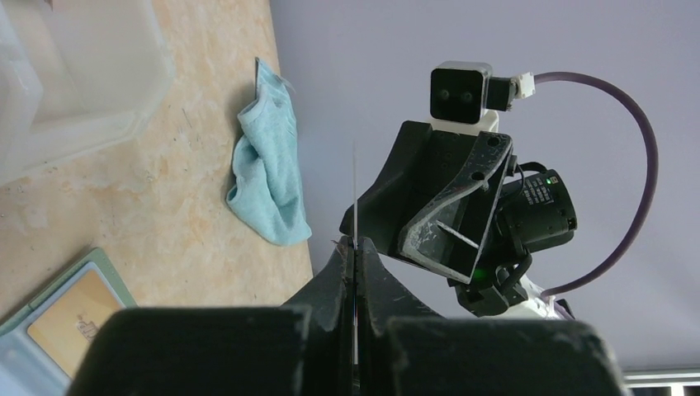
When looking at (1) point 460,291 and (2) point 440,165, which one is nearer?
(2) point 440,165

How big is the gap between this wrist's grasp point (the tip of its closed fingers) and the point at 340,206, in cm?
70.3

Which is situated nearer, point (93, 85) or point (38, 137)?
point (38, 137)

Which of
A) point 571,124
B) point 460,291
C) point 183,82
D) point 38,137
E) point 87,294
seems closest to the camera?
point 38,137

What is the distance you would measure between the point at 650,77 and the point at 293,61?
74.7 centimetres

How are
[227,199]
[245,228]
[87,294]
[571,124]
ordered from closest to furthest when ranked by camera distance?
[87,294] → [227,199] → [245,228] → [571,124]

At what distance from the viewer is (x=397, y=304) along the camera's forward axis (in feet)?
0.27

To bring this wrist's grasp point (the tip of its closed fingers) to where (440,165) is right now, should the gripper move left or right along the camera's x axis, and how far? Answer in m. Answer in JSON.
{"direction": "right", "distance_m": 0.061}

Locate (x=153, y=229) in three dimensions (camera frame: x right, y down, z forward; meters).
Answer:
(-0.189, 0.030, 0.330)

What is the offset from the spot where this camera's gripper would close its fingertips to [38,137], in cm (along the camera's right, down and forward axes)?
(-17.3, -5.2, 4.3)

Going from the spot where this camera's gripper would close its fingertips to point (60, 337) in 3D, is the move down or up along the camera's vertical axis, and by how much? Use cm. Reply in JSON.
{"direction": "down", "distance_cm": 7.0}

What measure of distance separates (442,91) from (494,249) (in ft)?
0.52

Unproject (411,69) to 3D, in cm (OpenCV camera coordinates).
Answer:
(12.2, -28.3, 78.3)

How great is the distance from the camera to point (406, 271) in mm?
849

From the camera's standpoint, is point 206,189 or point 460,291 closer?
point 460,291

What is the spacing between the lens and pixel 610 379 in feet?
0.10

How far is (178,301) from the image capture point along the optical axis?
1.153ft

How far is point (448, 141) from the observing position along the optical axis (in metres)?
0.26

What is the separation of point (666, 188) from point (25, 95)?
3.221 feet

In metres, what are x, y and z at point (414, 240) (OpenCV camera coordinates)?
(0.029, 0.021, 0.177)

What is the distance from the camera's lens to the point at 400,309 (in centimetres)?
7.9

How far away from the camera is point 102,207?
0.28 meters

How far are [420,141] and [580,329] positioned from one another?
227 millimetres

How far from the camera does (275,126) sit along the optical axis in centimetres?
56.9

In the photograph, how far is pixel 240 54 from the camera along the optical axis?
0.57 metres

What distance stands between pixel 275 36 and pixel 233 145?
1.402ft

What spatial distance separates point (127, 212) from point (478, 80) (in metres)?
0.30
